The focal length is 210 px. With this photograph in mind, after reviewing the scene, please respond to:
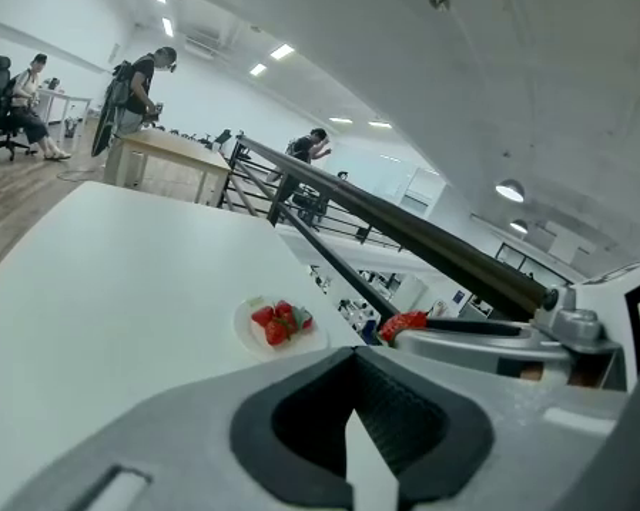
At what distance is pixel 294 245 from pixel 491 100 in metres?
4.083

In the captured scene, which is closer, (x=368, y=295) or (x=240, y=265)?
(x=240, y=265)

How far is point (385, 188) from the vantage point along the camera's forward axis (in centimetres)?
544.8

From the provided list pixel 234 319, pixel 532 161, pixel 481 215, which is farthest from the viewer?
pixel 481 215

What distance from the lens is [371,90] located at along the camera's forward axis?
7.917ft

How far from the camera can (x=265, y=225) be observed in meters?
0.753

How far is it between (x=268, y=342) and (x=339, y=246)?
318.8 cm

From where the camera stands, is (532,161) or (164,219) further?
(532,161)

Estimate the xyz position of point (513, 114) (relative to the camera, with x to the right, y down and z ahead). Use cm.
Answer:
(322.6, -243.9, 234.1)

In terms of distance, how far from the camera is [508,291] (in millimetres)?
281

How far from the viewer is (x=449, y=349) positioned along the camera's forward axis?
10.4cm

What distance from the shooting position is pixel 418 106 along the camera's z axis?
9.030ft

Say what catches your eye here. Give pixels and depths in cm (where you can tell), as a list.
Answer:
- held strawberry (405, 326)
- plate (247, 329): 31.4 cm

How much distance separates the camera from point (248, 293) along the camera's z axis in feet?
1.333

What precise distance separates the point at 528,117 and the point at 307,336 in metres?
4.584

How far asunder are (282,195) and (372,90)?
8.369 ft

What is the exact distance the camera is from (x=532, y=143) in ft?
8.414

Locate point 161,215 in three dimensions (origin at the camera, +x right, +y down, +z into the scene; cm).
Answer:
(-41.7, -9.9, 51.0)
